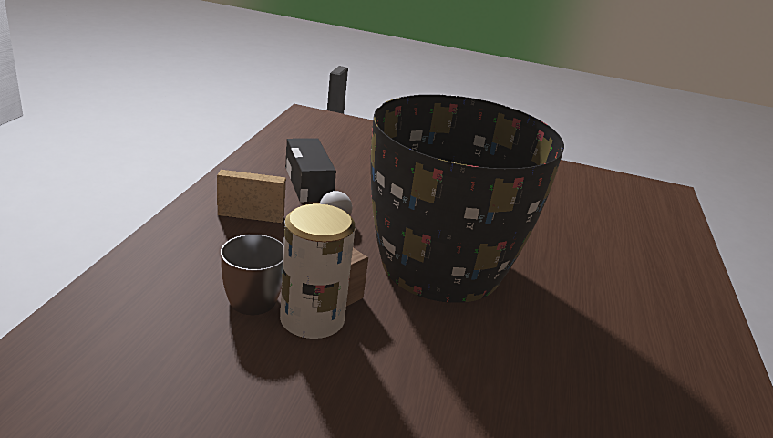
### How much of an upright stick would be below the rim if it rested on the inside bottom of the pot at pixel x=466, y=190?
18 cm

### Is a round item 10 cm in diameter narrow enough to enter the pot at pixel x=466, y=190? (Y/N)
Y

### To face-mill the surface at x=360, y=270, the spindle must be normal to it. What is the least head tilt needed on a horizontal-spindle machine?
0°

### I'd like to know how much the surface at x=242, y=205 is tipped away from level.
90°

